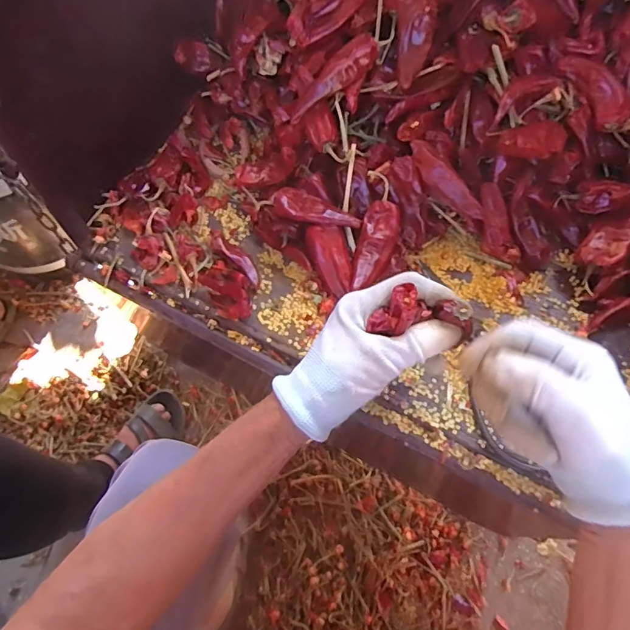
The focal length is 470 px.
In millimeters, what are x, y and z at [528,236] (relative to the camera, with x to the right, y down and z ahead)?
(193, -71, 420)

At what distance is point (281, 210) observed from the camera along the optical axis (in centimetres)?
41.8

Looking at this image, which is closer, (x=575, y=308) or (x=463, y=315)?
(x=463, y=315)

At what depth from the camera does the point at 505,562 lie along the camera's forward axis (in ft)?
2.380

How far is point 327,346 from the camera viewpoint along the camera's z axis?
0.311 metres

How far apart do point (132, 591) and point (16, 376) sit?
0.689m

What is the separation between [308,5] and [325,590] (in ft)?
2.350

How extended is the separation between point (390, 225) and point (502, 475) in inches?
8.98

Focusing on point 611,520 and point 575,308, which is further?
point 575,308

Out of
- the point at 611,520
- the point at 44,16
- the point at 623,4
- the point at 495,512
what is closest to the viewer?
the point at 611,520

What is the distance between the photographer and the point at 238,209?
47.6 centimetres

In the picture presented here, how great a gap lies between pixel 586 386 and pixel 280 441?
0.191 meters

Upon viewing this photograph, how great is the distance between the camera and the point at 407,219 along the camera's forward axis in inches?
17.35

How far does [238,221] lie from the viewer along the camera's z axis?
0.469 meters

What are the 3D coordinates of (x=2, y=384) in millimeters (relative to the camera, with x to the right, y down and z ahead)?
(-573, 127, 853)

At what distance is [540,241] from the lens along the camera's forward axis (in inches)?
16.69

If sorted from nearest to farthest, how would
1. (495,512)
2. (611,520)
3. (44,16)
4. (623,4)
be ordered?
1. (611,520)
2. (44,16)
3. (623,4)
4. (495,512)

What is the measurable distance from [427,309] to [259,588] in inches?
22.08

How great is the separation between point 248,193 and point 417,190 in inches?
6.72

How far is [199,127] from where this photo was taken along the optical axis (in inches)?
20.20

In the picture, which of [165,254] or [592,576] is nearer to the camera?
[592,576]

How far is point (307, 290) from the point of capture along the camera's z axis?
431mm

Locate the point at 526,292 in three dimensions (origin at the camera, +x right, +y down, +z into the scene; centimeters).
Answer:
(19.4, -2.1, 42.7)
